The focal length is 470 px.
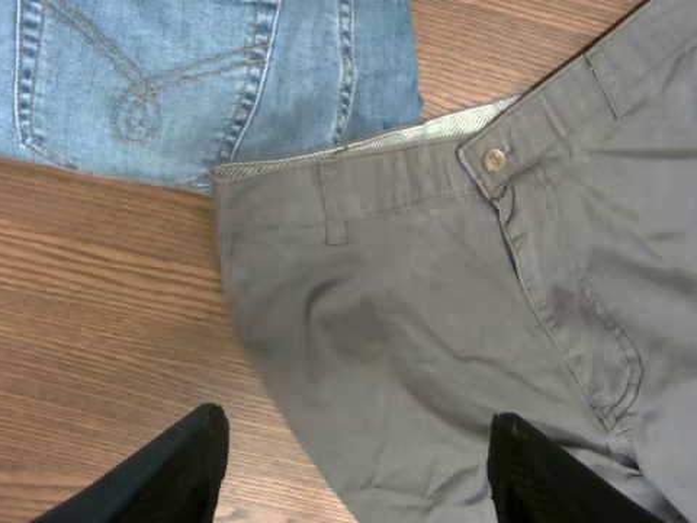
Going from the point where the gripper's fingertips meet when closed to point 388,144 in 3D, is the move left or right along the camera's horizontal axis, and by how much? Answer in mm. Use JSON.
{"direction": "right", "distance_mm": 24}

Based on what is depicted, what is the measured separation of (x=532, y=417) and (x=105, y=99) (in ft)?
1.106

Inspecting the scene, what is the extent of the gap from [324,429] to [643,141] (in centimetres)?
29.9

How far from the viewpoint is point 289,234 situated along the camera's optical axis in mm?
309

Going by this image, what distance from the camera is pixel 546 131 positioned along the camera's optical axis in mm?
317

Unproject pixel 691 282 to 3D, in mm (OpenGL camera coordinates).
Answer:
(247, -15, -329)

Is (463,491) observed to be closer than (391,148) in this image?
No

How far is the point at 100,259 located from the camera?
1.037 feet

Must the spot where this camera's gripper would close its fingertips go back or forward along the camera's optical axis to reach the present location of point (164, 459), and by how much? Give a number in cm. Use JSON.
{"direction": "back", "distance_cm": 2.6}

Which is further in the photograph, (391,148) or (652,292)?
(652,292)

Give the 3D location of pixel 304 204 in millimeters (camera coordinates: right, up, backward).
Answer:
(-28, 36, -302)

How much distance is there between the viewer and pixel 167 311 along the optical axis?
1.052ft

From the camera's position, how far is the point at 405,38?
29.3 cm

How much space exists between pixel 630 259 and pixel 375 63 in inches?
8.75

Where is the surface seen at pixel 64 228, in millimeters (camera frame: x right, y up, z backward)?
(-187, 21, -314)

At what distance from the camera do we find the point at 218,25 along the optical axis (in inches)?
10.32

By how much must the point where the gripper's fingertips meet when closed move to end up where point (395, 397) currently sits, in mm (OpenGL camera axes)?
(31, -61, -233)

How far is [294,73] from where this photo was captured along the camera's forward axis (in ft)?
0.877

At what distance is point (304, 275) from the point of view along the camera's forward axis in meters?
0.315

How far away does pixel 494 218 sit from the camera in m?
0.321

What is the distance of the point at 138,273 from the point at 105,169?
81mm

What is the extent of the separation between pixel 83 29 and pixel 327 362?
243 millimetres

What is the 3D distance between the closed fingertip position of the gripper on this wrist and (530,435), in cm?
3.4

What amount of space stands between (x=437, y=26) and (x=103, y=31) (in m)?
0.201

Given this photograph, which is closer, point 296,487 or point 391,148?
point 391,148
